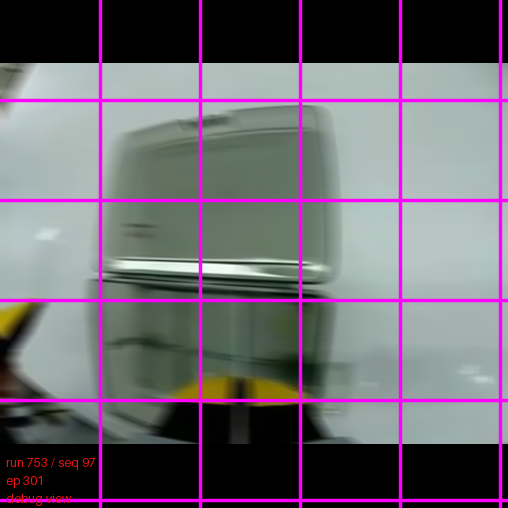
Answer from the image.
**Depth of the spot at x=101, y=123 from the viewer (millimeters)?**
221 mm.

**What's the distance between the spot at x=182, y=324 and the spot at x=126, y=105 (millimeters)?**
239 mm.

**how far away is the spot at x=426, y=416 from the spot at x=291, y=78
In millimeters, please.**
310 mm.

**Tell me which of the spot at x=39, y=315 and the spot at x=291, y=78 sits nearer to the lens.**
The spot at x=291, y=78.

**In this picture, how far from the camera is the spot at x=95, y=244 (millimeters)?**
209 mm.

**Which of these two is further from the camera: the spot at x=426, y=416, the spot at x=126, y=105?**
The spot at x=126, y=105.

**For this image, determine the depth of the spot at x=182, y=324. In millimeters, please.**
184 mm.

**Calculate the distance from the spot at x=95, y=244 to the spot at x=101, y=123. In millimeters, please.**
144 mm.

